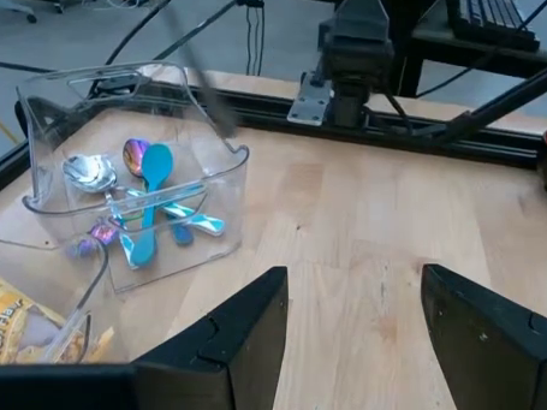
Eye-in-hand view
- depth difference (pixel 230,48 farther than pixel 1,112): 81.6 cm
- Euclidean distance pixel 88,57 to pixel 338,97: 294.0 cm
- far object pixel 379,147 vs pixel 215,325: pixel 379,147
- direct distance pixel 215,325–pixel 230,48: 334.0 cm
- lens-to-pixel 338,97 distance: 52.8 cm
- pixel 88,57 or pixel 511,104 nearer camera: pixel 511,104
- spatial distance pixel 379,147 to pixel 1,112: 247.7 cm
